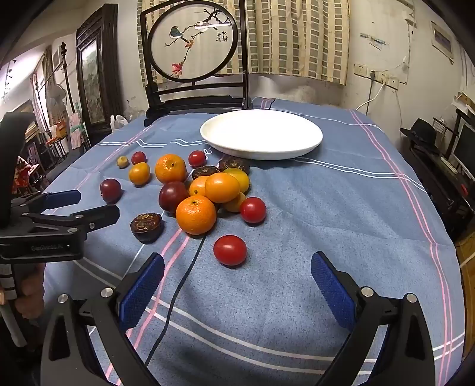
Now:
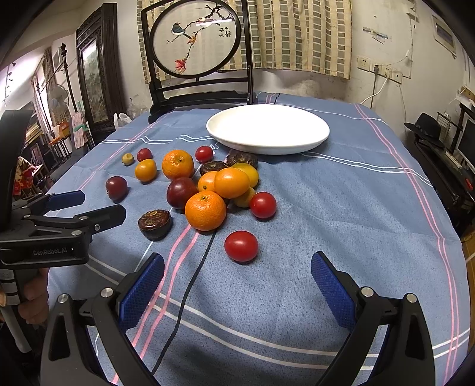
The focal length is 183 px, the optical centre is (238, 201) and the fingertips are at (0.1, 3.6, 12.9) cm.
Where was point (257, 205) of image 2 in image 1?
[246, 210]
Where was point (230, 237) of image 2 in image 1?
[219, 241]
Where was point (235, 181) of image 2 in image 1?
[225, 186]
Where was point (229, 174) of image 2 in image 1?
[220, 179]
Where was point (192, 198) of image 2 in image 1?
[183, 202]
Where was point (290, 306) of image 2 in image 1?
[278, 310]
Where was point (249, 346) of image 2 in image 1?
[236, 348]
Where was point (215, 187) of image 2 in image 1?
[206, 192]
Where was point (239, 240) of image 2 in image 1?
[228, 244]
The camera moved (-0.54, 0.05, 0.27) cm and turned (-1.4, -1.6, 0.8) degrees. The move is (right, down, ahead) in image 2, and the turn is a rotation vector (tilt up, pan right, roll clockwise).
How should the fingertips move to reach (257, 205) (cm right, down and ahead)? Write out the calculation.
Match in image 1: (246, 210)
Lens distortion: small
Without the rotation = (246, 210) rotated by (1.4, 1.6, -0.8) degrees = (251, 205)
Parallax in x = 251 - 257 = -6 px, too small to triangulate
Depth ≈ 19.6 cm
Right of the camera = (x - centre x) · depth / focal length = (257 - 238) · 19.6 / 183 = 2.0 cm
Down from the camera = (y - centre y) · depth / focal length = (205 - 201) · 19.6 / 183 = 0.4 cm
From the fingertips = (right, down, depth) - fingertips = (2.0, 0.4, 19.6) - (0.1, 3.6, 12.9) = (1.9, -3.2, 6.7) cm
If I closed now, would that point be between the fingertips? no
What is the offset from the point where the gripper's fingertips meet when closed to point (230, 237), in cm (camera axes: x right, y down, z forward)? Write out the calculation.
Match in image 1: (219, 241)
Lens distortion: small
Without the rotation = (219, 241) rotated by (1.4, 1.6, -0.8) degrees = (225, 236)
Parallax in x = 225 - 230 = -5 px, too small to triangulate
Depth ≈ 16.7 cm
Right of the camera = (x - centre x) · depth / focal length = (230 - 238) · 16.7 / 183 = -0.7 cm
Down from the camera = (y - centre y) · depth / focal length = (237 - 201) · 16.7 / 183 = 3.3 cm
From the fingertips = (right, down, depth) - fingertips = (-0.7, 3.3, 16.7) - (0.1, 3.6, 12.9) = (-0.8, -0.3, 3.8) cm
If I closed now, would that point be between the fingertips? no
